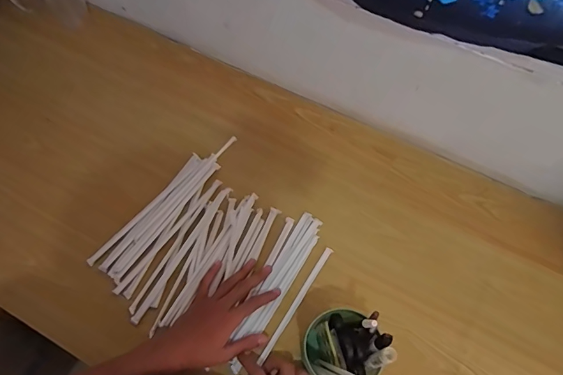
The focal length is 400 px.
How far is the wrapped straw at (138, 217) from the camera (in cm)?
63.3
